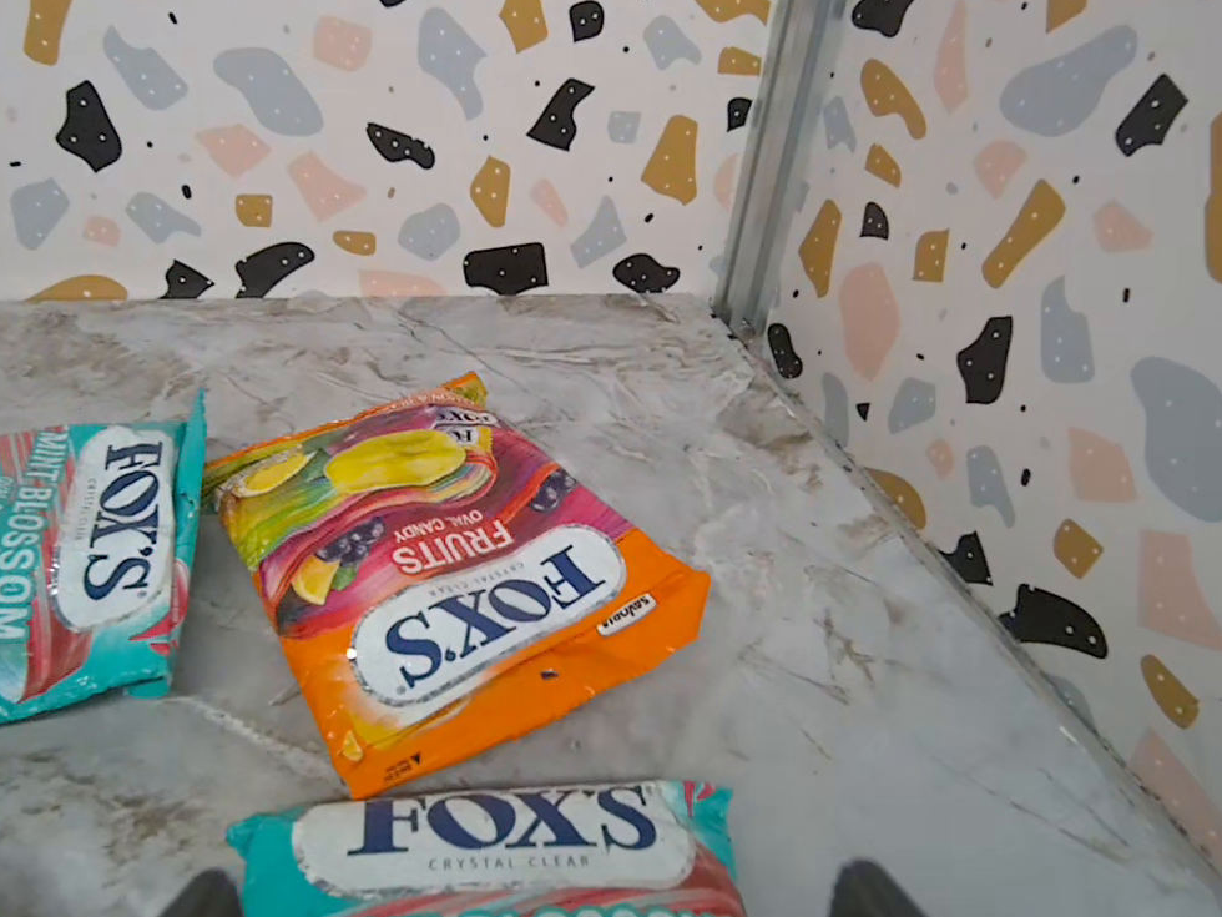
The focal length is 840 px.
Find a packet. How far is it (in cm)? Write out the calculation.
Pixel: (460, 589)
Edge pixels: (281, 639), (591, 494)
Size in pixels = sqrt((591 - 281)^2 + (639 - 494)^2) = 342 px
Physical size: about 11.8 cm
Depth = focal length * physical size / size in pixels = 840 * 11.8 / 342 = 29.0 cm
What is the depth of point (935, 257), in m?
0.442
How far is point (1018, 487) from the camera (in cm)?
39.7
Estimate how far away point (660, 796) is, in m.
0.225
